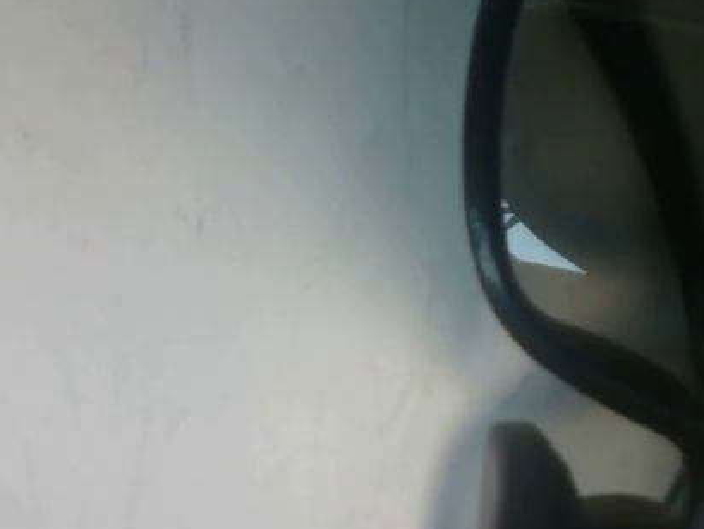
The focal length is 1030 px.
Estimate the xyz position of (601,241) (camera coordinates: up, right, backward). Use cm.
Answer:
(0.3, 3.1, -12.9)

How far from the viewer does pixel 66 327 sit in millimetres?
131

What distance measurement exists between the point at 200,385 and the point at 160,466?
0.045 ft

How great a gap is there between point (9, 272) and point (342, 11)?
52 millimetres

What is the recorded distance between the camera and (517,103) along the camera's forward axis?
0.123m

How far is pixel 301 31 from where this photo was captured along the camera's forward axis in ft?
0.388

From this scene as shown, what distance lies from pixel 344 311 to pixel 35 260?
0.128 feet

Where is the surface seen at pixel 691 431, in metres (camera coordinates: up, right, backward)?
(-0.021, 0.042, -0.129)

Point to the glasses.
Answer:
[486, 208]

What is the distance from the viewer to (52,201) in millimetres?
124

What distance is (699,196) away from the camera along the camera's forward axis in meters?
0.126

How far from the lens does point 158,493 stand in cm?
14.0

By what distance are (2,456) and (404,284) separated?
0.059 meters

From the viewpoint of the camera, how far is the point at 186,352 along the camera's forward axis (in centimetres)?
13.3

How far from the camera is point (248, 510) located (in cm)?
14.2

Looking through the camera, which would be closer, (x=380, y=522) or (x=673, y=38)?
(x=673, y=38)
